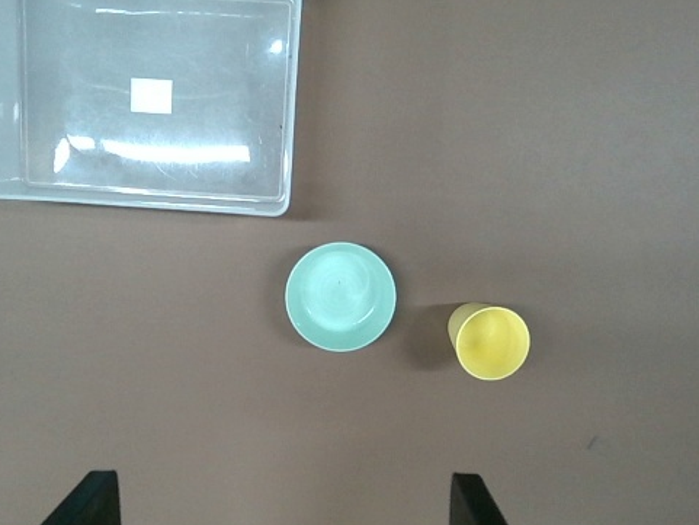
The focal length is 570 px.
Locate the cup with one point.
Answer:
[493, 342]

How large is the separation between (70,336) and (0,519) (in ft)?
0.857

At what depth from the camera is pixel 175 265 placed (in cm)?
63.9

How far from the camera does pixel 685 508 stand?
2.316 ft

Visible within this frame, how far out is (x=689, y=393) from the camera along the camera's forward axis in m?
0.688

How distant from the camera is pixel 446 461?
0.684 metres

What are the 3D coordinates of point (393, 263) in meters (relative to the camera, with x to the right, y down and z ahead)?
(0.049, 0.002, 0.653)

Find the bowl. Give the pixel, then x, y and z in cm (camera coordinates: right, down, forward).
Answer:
[343,297], at (-0.7, 4.1, 65.4)

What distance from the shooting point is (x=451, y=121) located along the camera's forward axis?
0.637 meters

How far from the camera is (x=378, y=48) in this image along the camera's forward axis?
623 mm

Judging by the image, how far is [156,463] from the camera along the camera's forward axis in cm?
66.5

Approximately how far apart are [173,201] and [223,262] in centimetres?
8.8

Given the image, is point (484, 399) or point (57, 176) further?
point (484, 399)

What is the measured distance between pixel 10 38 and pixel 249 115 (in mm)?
264

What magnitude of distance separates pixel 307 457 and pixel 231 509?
0.118 meters

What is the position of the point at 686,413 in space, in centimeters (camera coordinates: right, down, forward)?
(40.9, 18.4, 69.1)

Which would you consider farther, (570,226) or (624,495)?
(624,495)

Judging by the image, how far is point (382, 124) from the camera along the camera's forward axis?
24.93 inches
